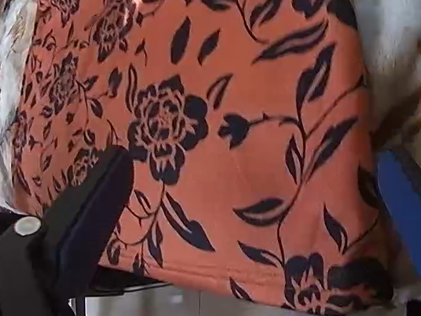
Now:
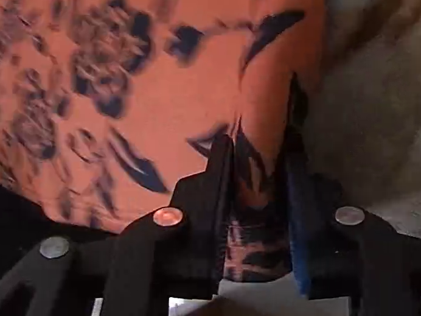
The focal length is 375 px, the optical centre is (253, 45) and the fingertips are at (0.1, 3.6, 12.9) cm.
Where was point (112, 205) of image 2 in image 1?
[161, 257]
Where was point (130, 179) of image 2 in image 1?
[179, 237]
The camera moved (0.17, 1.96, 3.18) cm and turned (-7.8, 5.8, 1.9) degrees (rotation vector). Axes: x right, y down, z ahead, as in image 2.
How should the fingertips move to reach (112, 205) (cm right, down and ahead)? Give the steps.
Same point in image 1: (161, 257)
Lens distortion: too large to triangulate
Depth by eye ≈ 18.8 cm
Right of the camera ≈ -8.0 cm
Down from the camera ≈ 9.1 cm
Offset = (right, down, depth) - fingertips = (-8.0, 9.1, 18.8) - (0.1, 3.6, 12.9) = (-8.1, 5.5, 5.9) cm
Would the fingertips close on that exact spot? no
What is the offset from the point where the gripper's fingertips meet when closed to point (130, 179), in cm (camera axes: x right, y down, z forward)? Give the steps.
Same point in image 1: (179, 237)
Lens distortion: too large to triangulate
Depth by eye ≈ 18.0 cm
Right of the camera ≈ -6.4 cm
Down from the camera ≈ 7.0 cm
Offset = (right, down, depth) - fingertips = (-6.4, 7.0, 18.0) - (0.1, 3.6, 12.9) = (-6.5, 3.4, 5.1) cm
Would the fingertips close on that exact spot? no
